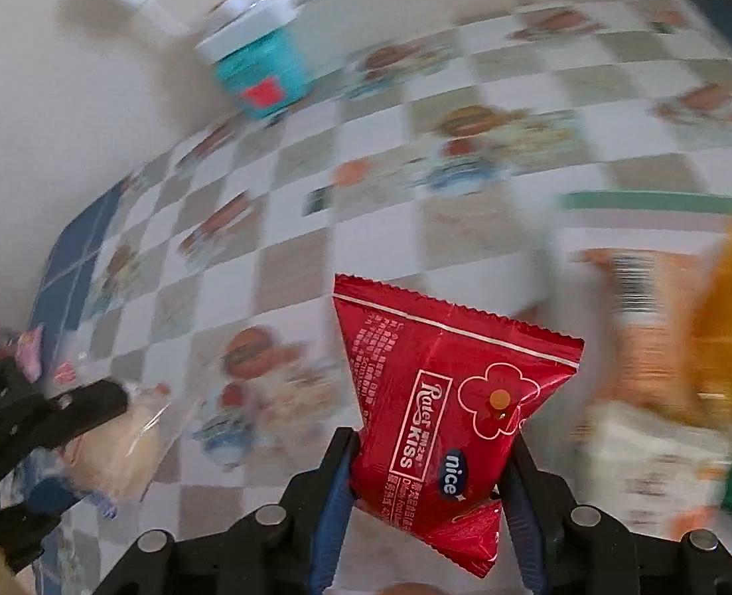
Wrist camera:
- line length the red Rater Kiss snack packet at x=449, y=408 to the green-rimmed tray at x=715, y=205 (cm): 20
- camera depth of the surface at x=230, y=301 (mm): 315
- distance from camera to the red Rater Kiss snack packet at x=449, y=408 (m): 0.10
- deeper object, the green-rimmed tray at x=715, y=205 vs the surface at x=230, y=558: green-rimmed tray at x=715, y=205
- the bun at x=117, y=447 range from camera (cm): 14
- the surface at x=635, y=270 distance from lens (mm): 155
